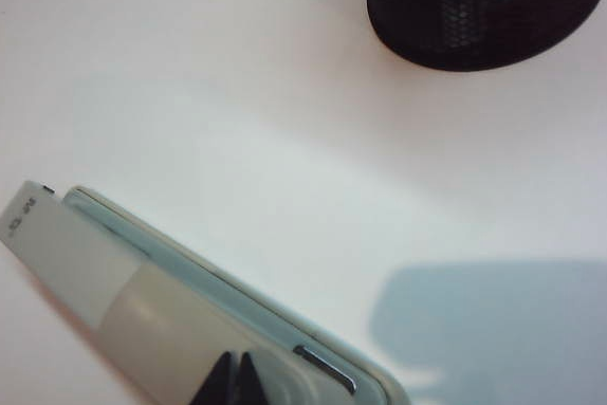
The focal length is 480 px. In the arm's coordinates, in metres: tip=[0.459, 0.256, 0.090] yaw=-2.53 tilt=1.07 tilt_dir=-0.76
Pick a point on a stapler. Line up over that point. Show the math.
Stapler: at (192, 319)
Spot straight below the gripper: (261, 373)
Gap right in the picture ≈ -0.019 m
Gap up in the picture ≈ 0.012 m
Picture right, in the arm's axes = (cos(yaw), sin(yaw)) = (cos(-2.53), sin(-2.53)) = (-0.819, -0.574)
Picture up, in the arm's axes = (-sin(yaw), cos(yaw)) = (0.574, -0.819)
Move = gap right × picture right + gap up × picture up = -0.019 × (-0.819, -0.574) + 0.012 × (0.574, -0.819) = (0.022, 0.001) m
New position = tip + move = (0.459, 0.256) + (0.022, 0.001) = (0.481, 0.257) m
Distance to move = √(0.022² + 0.001²) = 0.022 m
Lined up before the move (within 0.02 m)? 0.022 ≥ 0.02, so no
